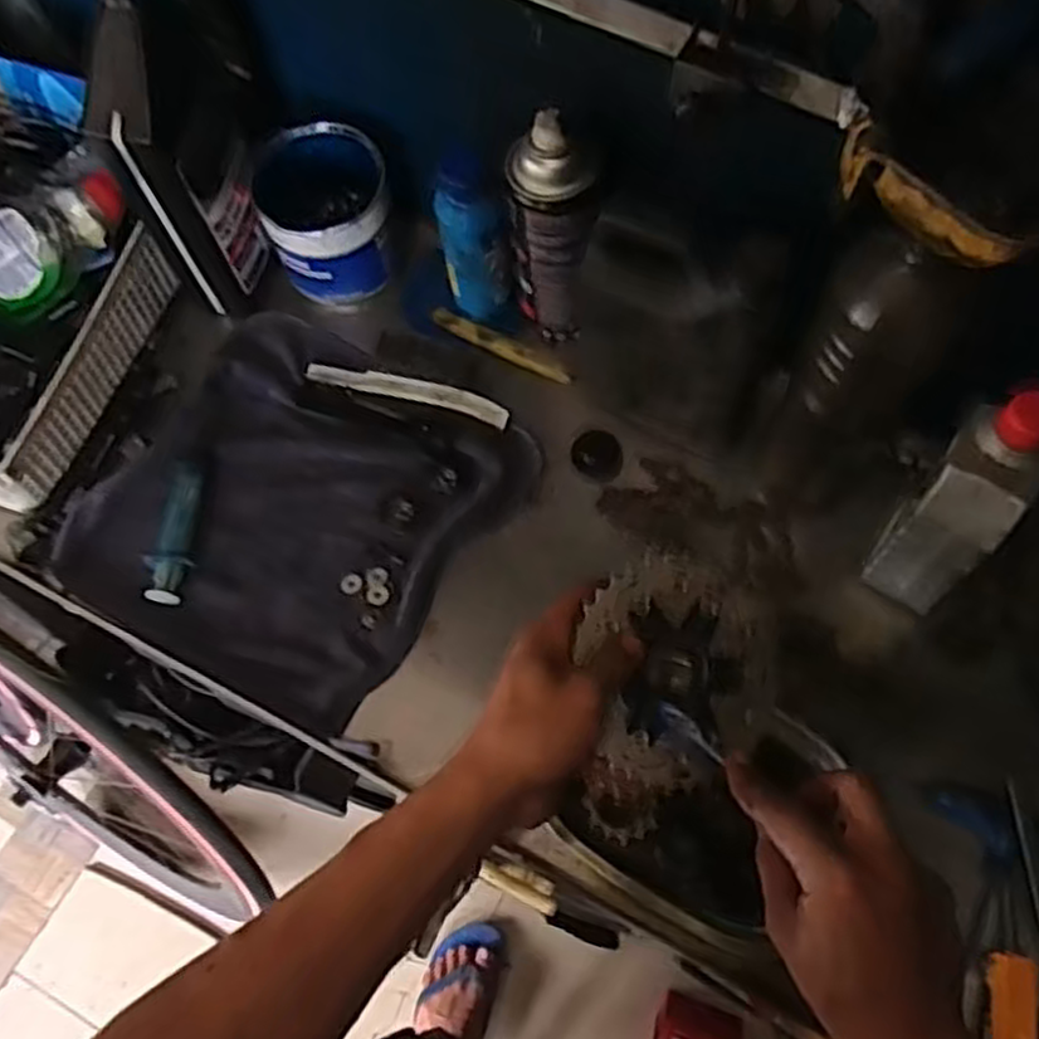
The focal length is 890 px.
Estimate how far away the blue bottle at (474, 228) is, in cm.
65.7
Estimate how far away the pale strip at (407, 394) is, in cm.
70.8
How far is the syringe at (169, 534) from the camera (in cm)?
65.7
